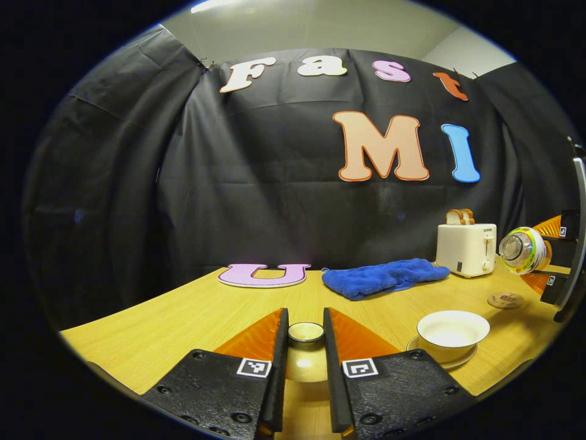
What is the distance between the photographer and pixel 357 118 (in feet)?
2.586

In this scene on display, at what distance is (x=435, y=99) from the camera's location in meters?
0.729

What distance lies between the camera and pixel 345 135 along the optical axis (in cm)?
79.6

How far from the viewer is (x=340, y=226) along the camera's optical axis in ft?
2.621

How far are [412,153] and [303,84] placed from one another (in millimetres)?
724

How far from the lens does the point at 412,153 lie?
749 mm

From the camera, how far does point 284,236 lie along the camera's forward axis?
2.711 ft

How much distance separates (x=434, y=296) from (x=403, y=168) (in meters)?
0.652

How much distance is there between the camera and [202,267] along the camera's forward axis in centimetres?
84.5

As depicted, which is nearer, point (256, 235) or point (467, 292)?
point (467, 292)

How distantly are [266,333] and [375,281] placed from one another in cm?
38.6

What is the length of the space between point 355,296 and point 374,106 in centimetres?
98.1

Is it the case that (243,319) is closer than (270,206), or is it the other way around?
(243,319)

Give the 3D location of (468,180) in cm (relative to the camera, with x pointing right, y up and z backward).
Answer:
(91.4, 24.6, -70.0)

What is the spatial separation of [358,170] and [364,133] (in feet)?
0.722

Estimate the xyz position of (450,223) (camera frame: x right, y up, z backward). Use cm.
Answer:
(57.3, -1.4, -54.8)

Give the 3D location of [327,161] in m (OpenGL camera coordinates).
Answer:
(0.147, 0.294, -0.811)

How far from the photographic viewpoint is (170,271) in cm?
84.0

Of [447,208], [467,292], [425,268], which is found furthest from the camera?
[447,208]

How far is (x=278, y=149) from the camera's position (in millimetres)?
840

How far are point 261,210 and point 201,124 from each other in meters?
0.684

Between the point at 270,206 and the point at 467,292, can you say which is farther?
the point at 270,206

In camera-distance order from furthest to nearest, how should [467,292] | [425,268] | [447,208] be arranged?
[447,208] → [425,268] → [467,292]
